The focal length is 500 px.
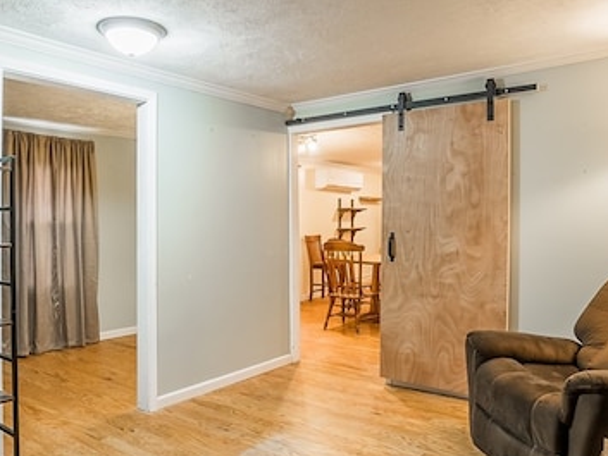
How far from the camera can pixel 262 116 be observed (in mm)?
4180

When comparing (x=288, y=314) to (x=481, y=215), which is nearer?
(x=481, y=215)

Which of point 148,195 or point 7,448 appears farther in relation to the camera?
point 148,195

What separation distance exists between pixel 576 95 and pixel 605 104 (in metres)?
0.17

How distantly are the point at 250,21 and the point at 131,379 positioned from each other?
2.90 m

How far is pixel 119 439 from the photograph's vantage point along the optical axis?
2834mm

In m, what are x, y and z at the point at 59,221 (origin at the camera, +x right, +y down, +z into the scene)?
(-2.45, -0.07, 4.86)

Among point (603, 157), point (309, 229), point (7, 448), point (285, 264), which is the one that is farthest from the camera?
point (309, 229)

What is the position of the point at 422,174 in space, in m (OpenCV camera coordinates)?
(0.86, -0.39, 3.72)

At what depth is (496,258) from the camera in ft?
11.3

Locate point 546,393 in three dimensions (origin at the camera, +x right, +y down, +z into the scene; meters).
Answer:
(1.10, 0.75, 2.34)

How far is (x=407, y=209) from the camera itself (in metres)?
3.78

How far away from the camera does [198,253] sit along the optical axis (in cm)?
363

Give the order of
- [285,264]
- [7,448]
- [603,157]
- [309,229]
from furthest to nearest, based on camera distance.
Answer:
[309,229], [285,264], [603,157], [7,448]

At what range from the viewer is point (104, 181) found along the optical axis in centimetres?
535

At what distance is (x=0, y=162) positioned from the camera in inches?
92.3

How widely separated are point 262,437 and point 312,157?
5320 mm

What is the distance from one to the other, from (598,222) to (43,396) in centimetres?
390

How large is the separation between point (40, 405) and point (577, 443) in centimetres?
320

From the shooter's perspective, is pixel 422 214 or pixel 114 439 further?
pixel 422 214

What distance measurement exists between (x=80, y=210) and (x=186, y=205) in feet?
6.81

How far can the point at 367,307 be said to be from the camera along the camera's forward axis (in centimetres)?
727

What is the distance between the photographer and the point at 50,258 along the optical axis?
4.77 m
